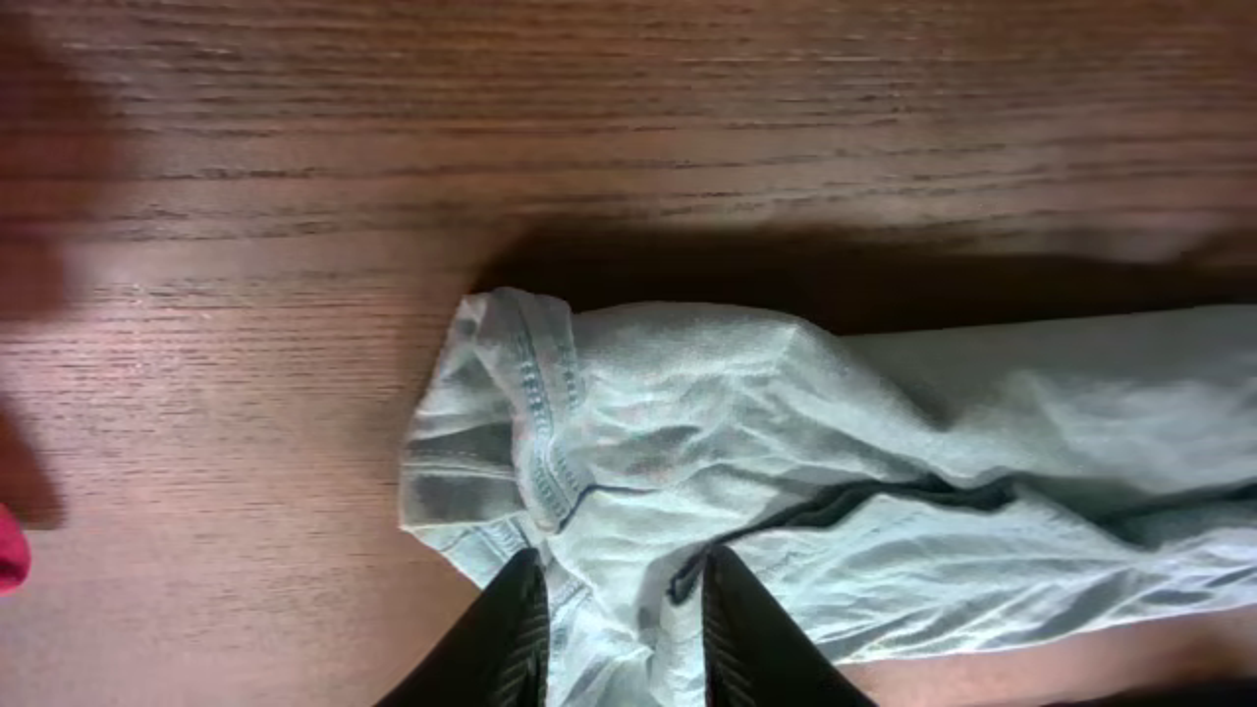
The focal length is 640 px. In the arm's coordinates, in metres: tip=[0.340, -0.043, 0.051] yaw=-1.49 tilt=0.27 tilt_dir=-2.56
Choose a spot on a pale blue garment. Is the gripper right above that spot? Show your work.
Pale blue garment: at (825, 442)
Spot straight below the gripper: (599, 391)
Offset right in the image ≈ 0.053 m
Offset up in the image ≈ -0.024 m
Image right, in the arm's axes = (cos(yaw), sin(yaw)) = (cos(-1.49), sin(-1.49)) = (0.081, -0.997)
Image up, in the arm's axes = (-sin(yaw), cos(yaw)) = (0.997, 0.081)
Move = offset right × image right + offset up × image up = 0.053 × (0.081, -0.997) + (-0.024) × (0.997, 0.081) = (-0.020, -0.055) m
Goal = tip + move = (0.340, -0.043) + (-0.020, -0.055) = (0.320, -0.098) m
Distance to move = √((-0.020)² + (-0.055)²) = 0.059 m
Lined up (within 0.02 m)? 0.059 ≥ 0.02, so no
